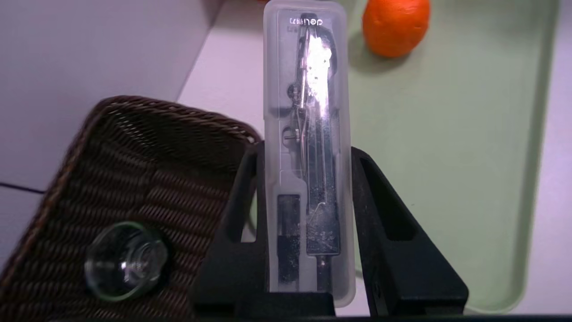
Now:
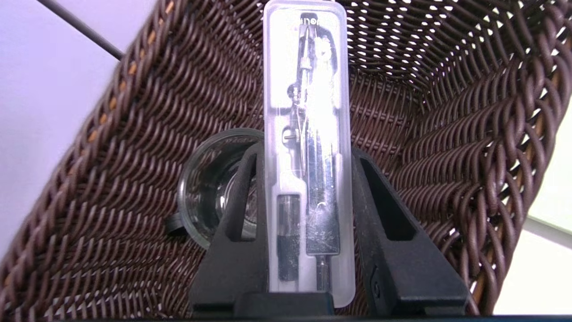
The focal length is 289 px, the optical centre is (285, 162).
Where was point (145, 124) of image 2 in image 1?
[62, 227]
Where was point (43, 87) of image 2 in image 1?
out of view
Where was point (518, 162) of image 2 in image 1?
hidden
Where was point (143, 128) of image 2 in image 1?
[61, 230]
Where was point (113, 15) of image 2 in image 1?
[35, 174]
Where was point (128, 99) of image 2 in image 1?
[48, 217]
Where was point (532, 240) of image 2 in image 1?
hidden
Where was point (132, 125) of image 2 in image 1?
[53, 230]
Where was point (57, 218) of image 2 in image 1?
[4, 294]
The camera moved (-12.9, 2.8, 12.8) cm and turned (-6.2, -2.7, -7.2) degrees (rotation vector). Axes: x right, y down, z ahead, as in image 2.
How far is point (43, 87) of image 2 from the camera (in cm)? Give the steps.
In image 1: out of view, so can't triangulate
Depth ≈ 13.2 cm
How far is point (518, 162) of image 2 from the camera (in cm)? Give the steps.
In image 1: hidden, so can't triangulate
Depth ≈ 11.4 cm
